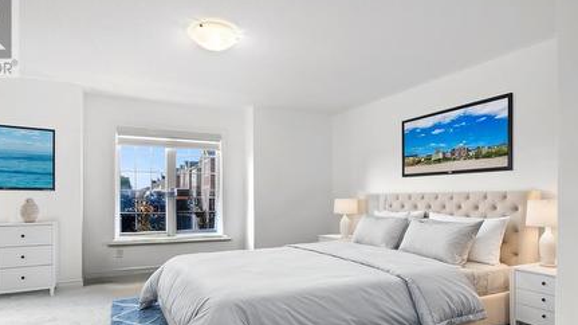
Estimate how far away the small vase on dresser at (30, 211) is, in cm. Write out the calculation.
Edges: (29, 197), (29, 223)
True size ~ 27.5 cm
Size in the image = 223 - 197 = 26 px
Focal length ~ 360 px
Depth = focal length * true size / size in the image = 360 * 27.5 / 26 = 380.8 cm
